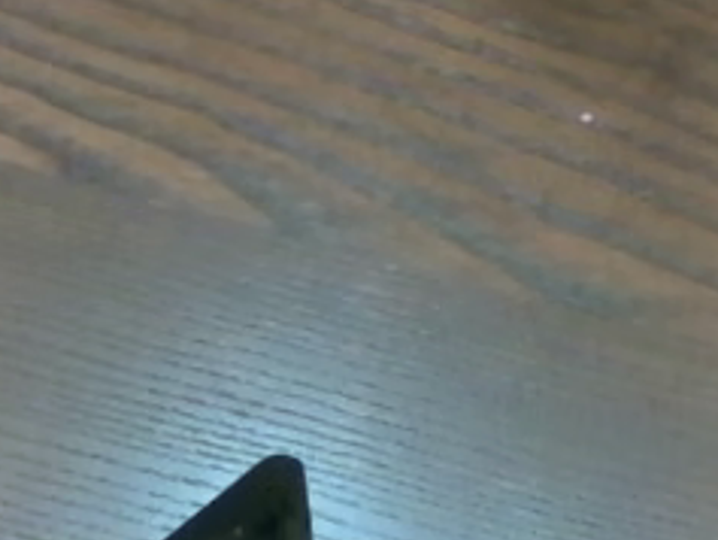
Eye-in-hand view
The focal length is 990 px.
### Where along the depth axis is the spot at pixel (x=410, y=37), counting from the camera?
27.2cm

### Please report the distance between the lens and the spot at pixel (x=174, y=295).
28.7cm

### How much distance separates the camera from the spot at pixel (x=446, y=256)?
27.7cm

